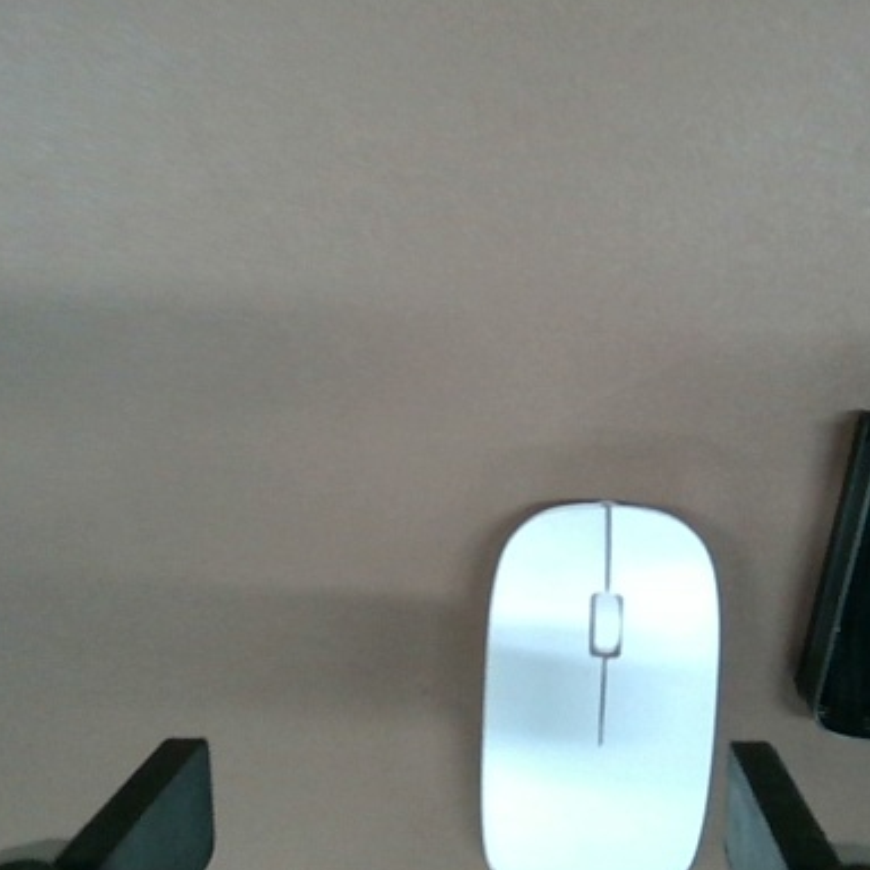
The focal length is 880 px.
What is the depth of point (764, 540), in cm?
22.6
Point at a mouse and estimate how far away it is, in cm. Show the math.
Pixel: (599, 698)
Endpoints: (486, 694), (714, 707)
Size in the image = √((714 − 486)² + (707 − 694)²) = 228 px
Physical size ≈ 5.5 cm
Distance = focal length × physical size / size in the image = 880 × 5.5 / 228 = 21.2 cm
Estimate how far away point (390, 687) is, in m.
0.24
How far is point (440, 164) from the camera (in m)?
0.21
